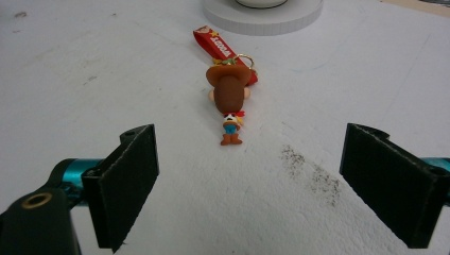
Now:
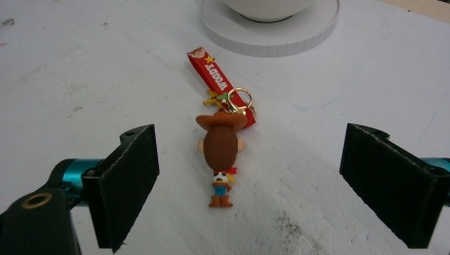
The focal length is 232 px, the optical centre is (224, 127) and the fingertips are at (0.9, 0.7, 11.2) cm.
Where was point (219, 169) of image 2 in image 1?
[228, 111]
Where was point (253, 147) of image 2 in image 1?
[256, 99]
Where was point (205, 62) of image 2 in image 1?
[210, 35]
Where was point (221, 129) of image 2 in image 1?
[229, 79]
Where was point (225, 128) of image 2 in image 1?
[233, 78]
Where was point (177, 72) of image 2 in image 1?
[184, 48]
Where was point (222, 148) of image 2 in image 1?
[231, 94]
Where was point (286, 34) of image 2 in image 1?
[279, 16]
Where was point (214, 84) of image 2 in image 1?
[219, 52]
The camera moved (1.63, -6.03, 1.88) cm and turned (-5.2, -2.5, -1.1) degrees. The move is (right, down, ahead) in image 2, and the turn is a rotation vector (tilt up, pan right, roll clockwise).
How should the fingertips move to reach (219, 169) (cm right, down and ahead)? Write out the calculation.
Same point in image 1: (228, 111)
Lens distortion: small
Without the rotation = (228, 111) rotated by (5.2, 2.5, 1.1) degrees = (239, 90)
Shift in y = 90 - 169 = -79 px
Pixels from centre = 90 - 127 = -37 px
Depth = (focal length × move down - pixels from centre × move ahead) / shift = (232 × (-6.03) - (-37) × 1.88) / (-79) = (-1398.96 - (-69.56)) / (-79) = -1329.4 / (-79) = 16.8 cm
Right of the camera = (x - centre x) × depth / focal length = (219 - 224) × 16.8 / 232 = -0.4 cm
Down from the camera = (y - centre y) × depth / focal length = (169 - 127) × 16.8 / 232 = 3.0 cm
Offset = (right, down, depth) - fingertips = (-0.4, 3.0, 16.8) - (0.9, 0.7, 11.2) = (-1.3, 2.3, 5.6) cm
Between the fingers? no
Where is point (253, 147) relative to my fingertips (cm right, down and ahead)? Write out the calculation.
Same point in image 1: (256, 99)
Lens distortion: small
Without the rotation = (256, 99) rotated by (5.2, 2.5, 1.1) degrees = (268, 78)
Shift in y = 78 - 147 = -69 px
Pixels from centre = 78 - 127 = -49 px
Depth = (focal length × move down - pixels from centre × move ahead) / shift = (232 × (-6.03) - (-49) × 1.88) / (-69) = (-1398.96 - (-92.12)) / (-69) = -1306.84 / (-69) = 18.9 cm
Right of the camera = (x - centre x) × depth / focal length = (253 - 224) × 18.9 / 232 = 2.4 cm
Down from the camera = (y - centre y) × depth / focal length = (147 - 127) × 18.9 / 232 = 1.6 cm
Offset = (right, down, depth) - fingertips = (2.4, 1.6, 18.9) - (0.9, 0.7, 11.2) = (1.5, 0.9, 7.7) cm
Between the fingers? no
